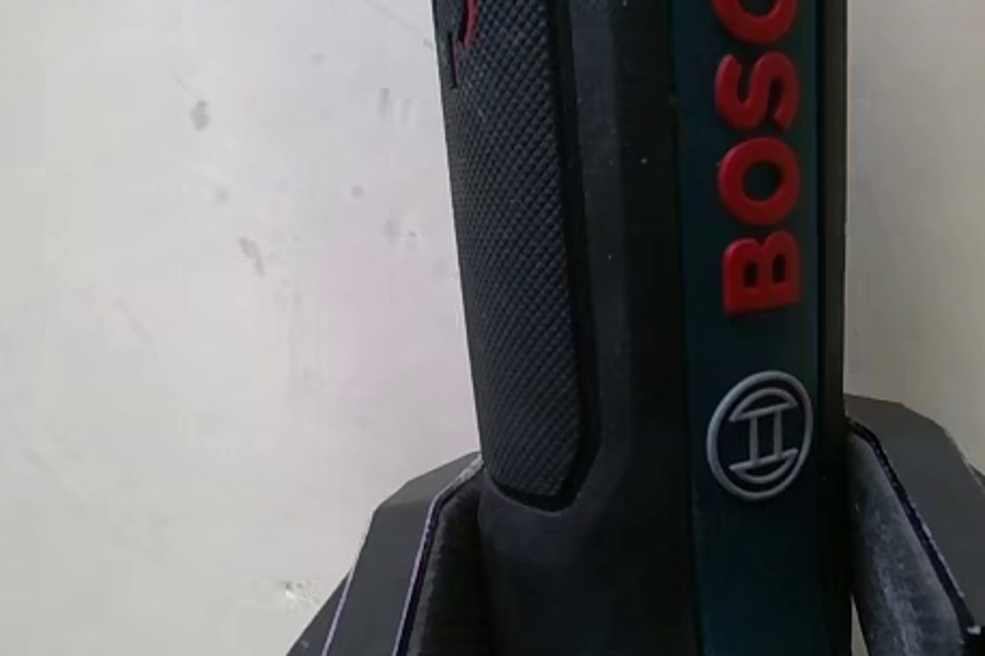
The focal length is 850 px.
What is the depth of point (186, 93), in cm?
12.3
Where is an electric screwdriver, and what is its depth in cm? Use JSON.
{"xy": [641, 44], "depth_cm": 6.2}
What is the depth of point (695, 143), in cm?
6.4
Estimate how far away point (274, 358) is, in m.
0.126
